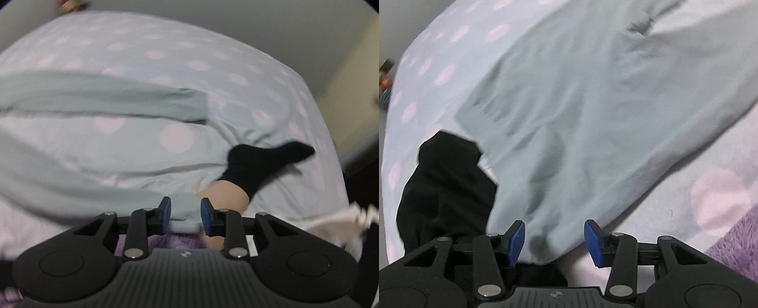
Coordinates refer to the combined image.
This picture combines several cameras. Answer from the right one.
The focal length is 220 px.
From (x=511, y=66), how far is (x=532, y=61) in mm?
42

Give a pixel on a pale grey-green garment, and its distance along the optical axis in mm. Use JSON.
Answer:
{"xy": [584, 107], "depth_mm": 263}

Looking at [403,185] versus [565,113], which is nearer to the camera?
[565,113]

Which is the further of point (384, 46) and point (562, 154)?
point (384, 46)

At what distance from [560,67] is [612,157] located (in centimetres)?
15.2

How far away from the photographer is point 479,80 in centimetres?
37.5

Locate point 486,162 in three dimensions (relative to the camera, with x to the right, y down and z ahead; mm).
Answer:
(-112, 11, 291)

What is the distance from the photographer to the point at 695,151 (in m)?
0.20

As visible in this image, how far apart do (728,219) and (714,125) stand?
0.312 ft

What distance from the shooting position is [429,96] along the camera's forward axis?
0.45 meters

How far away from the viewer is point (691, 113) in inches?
8.35

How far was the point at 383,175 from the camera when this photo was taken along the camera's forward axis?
0.43 meters

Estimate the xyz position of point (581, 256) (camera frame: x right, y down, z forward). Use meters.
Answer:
(0.015, 0.102, 0.208)

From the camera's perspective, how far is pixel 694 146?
19.7 centimetres

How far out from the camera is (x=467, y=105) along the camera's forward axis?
35.0 cm

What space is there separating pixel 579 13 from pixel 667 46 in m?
0.19

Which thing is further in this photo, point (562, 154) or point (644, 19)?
point (644, 19)

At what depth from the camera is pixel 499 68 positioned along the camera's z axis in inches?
14.28
